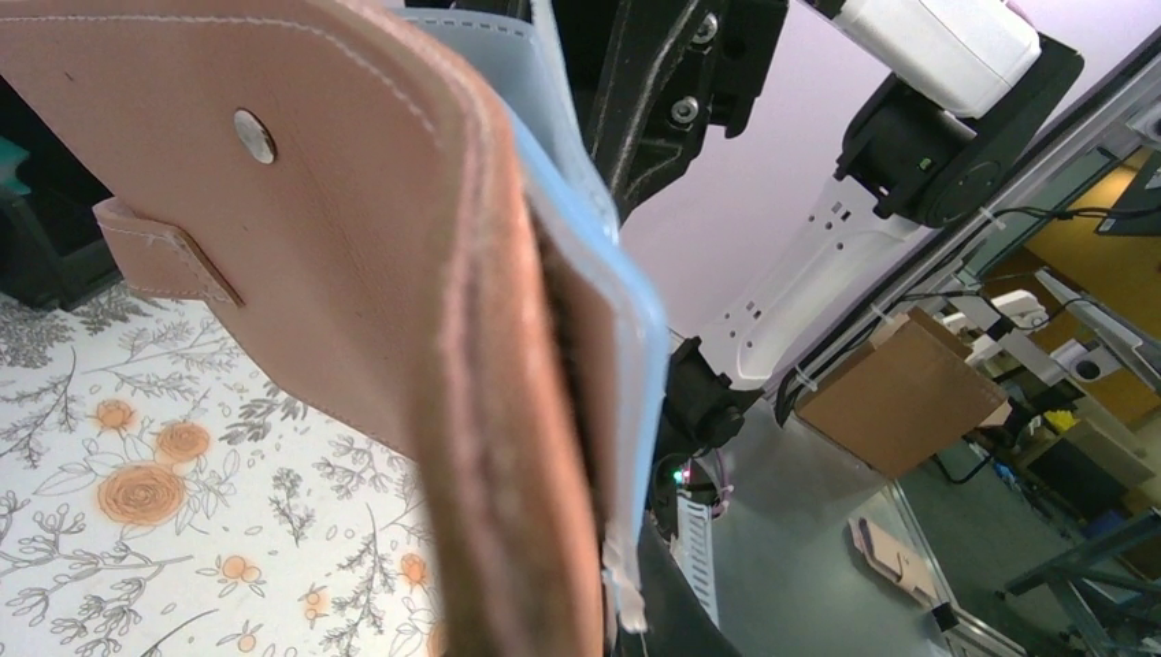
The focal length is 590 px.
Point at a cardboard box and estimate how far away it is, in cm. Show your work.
Position in the image: (905, 397)
Endpoints: (854, 453), (968, 348)
Size in the image = sqrt((968 - 854)^2 + (453 - 348)^2) = 155 px
Real size: about 23.8 cm
Depth = focal length * real size / size in the image = 590 * 23.8 / 155 = 90.6 cm
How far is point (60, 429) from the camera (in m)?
0.326
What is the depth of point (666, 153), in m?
0.160
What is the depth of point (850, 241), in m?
0.447
